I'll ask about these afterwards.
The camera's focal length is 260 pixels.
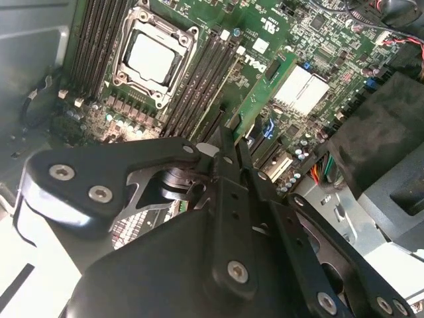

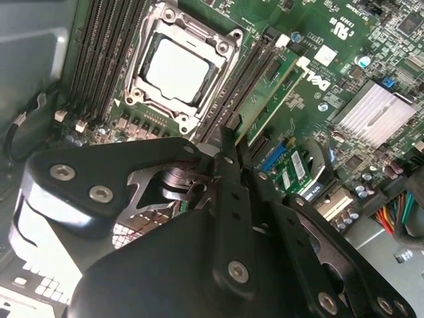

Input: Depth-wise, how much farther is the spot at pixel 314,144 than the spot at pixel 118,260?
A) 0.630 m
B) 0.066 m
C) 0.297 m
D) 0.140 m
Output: D
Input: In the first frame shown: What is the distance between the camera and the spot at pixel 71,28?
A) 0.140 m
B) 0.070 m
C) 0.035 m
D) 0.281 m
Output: D
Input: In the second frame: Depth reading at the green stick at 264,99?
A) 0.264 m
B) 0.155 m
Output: B
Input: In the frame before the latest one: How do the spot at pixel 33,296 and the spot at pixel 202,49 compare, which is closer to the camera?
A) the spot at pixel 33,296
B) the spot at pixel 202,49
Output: B
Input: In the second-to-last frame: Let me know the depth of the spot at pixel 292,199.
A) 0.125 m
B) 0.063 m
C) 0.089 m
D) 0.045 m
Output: A
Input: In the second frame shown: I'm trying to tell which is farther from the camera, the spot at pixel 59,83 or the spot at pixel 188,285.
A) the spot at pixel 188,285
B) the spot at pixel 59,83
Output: B
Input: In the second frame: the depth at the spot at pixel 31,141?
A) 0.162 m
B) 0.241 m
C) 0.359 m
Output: B
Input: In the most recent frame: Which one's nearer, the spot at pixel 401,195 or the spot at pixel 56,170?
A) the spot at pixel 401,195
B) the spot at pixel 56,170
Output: B
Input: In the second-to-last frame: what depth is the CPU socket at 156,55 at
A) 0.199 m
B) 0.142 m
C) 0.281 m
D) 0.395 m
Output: C
